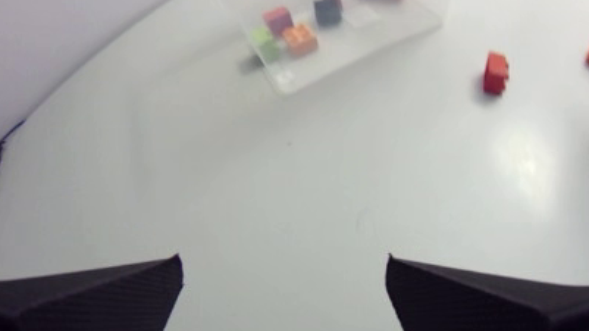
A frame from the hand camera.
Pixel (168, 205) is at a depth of 33.8 cm.
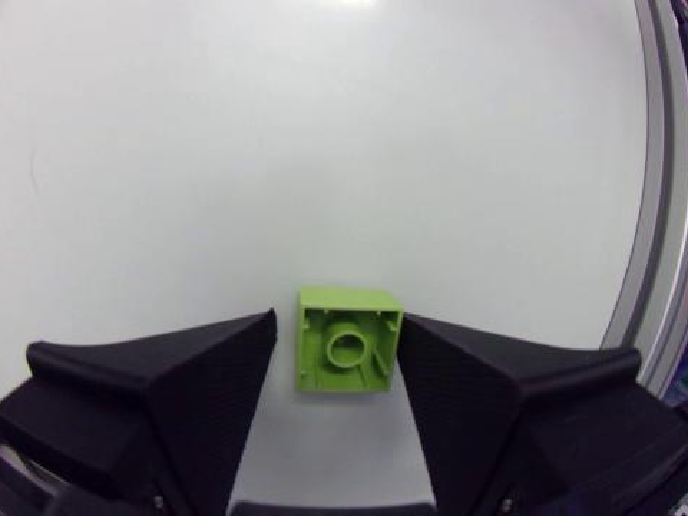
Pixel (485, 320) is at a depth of 13.2 cm.
